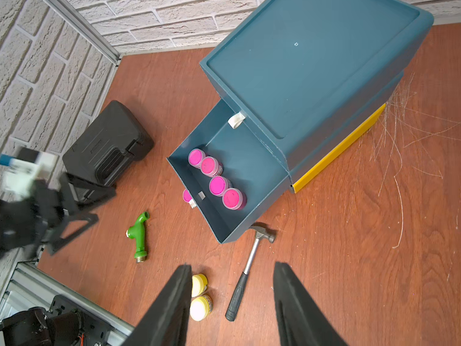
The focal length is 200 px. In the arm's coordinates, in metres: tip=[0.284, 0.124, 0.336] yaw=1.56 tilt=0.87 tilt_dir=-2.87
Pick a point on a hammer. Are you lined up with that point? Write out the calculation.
Hammer: pixel (261, 235)
Spot straight below the gripper: (288, 252)
Error right in the picture: about -0.047 m
Error up in the picture: about 0.027 m
Picture right, in the arm's axes = (cos(yaw), sin(yaw)) = (cos(1.56), sin(1.56)) = (0.011, 1.000)
Picture up, in the arm's axes = (-sin(yaw), cos(yaw)) = (-1.000, 0.011)
Move = error right * picture right + error up * picture up = -0.047 * (0.011, 1.000) + 0.027 * (-1.000, 0.011) = (-0.028, -0.047) m
Target = tip + move = (0.284, 0.124) + (-0.028, -0.047) = (0.256, 0.077) m
Length of the move = sqrt((-0.028)^2 + (-0.047)^2) = 0.055 m
Lined up (within 0.02 m)? 0.055 >= 0.02, so no
